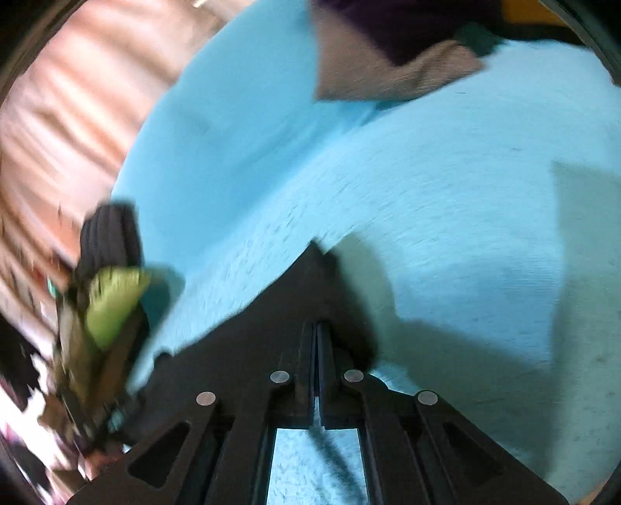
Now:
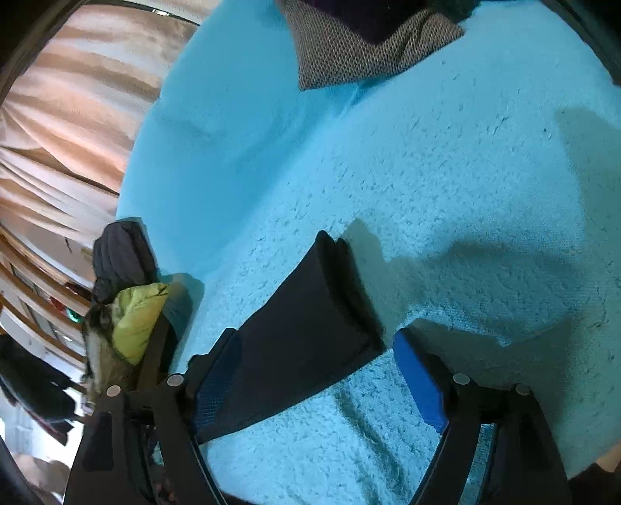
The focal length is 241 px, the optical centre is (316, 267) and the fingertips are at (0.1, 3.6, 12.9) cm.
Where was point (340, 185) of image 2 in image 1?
[338, 198]
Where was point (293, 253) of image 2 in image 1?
[279, 260]
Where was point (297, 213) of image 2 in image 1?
[289, 222]
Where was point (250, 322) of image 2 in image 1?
[225, 325]
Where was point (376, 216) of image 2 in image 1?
[371, 232]
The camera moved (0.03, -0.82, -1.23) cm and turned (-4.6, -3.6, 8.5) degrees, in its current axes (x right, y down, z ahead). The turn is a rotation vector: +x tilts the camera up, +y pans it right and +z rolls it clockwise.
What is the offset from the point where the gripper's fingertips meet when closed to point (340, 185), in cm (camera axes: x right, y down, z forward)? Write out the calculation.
In image 1: (338, 198)
Lens distortion: too large to triangulate
Depth ≈ 28.7 cm
Right of the camera ≈ 3.0 cm
Down from the camera ≈ -10.3 cm
From the fingertips = (right, down, depth) - fingertips = (3.0, -10.3, 28.7) - (0.1, 3.6, 12.9) = (2.9, -13.9, 15.8) cm
Would the fingertips close on that exact spot? no
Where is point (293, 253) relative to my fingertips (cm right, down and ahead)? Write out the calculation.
In image 1: (279, 260)
Lens distortion: small
Corrected for the turn = (279, 260) rotated by (4.6, 3.6, -8.5) degrees = (292, 245)
Disparity in y = 245 - 253 = -8 px, too small to triangulate
Depth ≈ 30.3 cm
Right of the camera = (x - centre x) × depth / focal length = (293 - 316) × 30.3 / 241 = -2.9 cm
Down from the camera = (y - centre y) × depth / focal length = (253 - 267) × 30.3 / 241 = -1.8 cm
From the fingertips = (right, down, depth) - fingertips = (-2.9, -1.8, 30.3) - (0.1, 3.6, 12.9) = (-3.0, -5.4, 17.4) cm
Would the fingertips close on that exact spot? no
